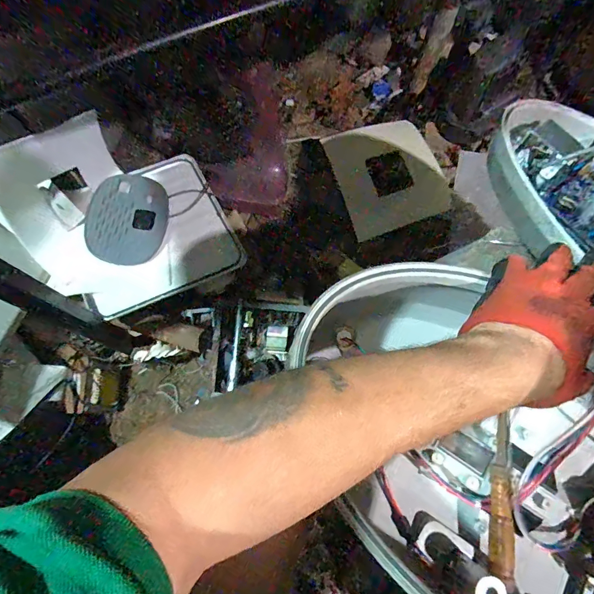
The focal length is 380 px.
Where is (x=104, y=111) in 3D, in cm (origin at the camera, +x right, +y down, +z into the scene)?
(-37.5, -35.4, 76.7)

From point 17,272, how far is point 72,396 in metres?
0.256

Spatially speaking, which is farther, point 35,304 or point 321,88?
point 321,88

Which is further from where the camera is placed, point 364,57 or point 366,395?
point 364,57

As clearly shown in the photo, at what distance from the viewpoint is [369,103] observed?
3.366 feet

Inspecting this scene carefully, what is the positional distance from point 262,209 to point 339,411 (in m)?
0.727

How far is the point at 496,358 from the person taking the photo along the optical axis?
10.17 inches

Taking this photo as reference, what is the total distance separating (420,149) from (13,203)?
33.48 inches

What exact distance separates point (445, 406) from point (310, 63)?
0.966 metres

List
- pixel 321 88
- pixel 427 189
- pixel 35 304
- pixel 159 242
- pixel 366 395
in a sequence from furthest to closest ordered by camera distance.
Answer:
1. pixel 321 88
2. pixel 427 189
3. pixel 159 242
4. pixel 35 304
5. pixel 366 395

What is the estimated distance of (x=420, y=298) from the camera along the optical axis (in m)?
0.433

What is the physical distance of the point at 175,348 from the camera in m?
0.728

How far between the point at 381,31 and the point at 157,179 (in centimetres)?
63.4

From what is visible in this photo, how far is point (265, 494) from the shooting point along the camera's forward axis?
181 mm

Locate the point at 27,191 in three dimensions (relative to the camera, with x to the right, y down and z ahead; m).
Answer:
(-0.480, -0.183, 0.684)

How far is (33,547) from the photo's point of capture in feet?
0.422

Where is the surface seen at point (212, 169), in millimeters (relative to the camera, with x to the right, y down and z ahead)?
(-182, -267, 844)

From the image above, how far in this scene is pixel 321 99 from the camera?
3.339ft

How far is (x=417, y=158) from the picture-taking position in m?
0.914

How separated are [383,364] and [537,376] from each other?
0.110 m

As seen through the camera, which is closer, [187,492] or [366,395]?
[187,492]

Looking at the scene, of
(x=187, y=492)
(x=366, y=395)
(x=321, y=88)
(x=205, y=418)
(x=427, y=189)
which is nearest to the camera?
(x=187, y=492)

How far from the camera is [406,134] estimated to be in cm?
97.2
